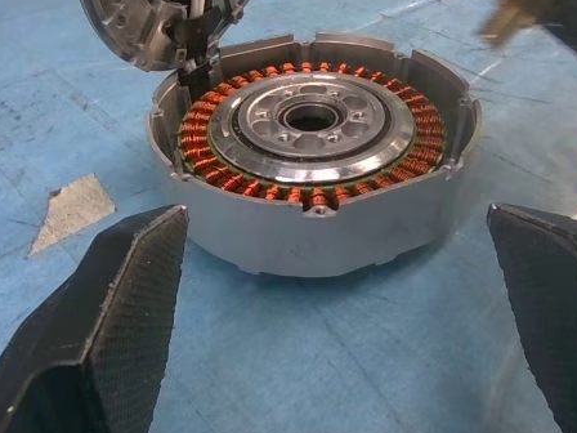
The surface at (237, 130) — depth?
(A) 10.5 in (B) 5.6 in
B
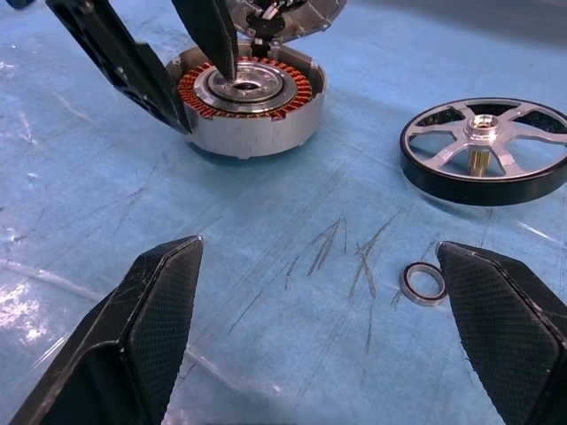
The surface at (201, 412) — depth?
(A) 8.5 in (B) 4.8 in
B
